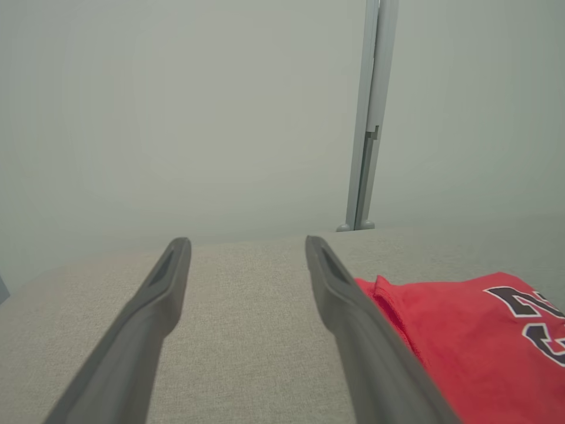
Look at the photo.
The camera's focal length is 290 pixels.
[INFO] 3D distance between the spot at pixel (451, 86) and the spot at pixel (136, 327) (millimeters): 889
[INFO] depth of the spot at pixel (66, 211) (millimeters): 640
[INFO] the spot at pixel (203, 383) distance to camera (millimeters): 235
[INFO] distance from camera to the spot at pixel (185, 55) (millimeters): 595
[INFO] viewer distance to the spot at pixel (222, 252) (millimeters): 451
